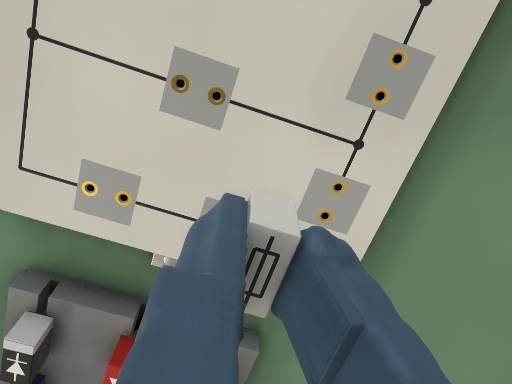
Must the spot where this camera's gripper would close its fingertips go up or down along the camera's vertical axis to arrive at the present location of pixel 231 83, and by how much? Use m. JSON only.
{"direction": "up", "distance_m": 0.071}

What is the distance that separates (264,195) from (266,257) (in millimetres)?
26

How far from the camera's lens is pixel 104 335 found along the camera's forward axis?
0.26m

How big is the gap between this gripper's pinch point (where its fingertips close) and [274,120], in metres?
0.08

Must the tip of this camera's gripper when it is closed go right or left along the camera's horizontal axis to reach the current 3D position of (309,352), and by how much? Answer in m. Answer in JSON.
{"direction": "right", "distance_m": 0.023}

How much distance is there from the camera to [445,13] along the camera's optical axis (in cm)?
18.2

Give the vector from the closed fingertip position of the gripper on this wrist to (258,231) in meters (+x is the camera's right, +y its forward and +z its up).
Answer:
(0.008, -0.024, 0.004)

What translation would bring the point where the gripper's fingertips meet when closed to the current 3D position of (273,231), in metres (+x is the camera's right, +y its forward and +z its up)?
(0.013, -0.024, 0.004)

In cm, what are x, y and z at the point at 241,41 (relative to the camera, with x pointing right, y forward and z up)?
(-0.7, 18.7, 7.2)

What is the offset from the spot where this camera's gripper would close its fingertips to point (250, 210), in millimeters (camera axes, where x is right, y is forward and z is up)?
(5, -17, 10)

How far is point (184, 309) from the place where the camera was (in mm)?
80

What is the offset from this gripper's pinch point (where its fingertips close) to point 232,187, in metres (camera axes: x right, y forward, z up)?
(-0.006, 0.069, 0.019)

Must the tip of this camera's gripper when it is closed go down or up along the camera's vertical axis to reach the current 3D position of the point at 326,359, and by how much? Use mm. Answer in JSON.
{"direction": "down", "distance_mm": 29}

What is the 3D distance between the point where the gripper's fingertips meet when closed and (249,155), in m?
0.07

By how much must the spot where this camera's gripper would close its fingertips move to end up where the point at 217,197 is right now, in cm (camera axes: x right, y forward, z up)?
(-1.5, 7.1, 1.3)

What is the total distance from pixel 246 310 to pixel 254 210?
0.04 m

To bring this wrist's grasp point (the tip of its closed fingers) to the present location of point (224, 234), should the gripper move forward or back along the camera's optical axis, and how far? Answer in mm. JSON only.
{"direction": "back", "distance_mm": 35}

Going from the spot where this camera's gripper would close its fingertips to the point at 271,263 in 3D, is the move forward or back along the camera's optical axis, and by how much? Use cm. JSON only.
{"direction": "back", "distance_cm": 1.9}

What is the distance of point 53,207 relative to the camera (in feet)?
0.74
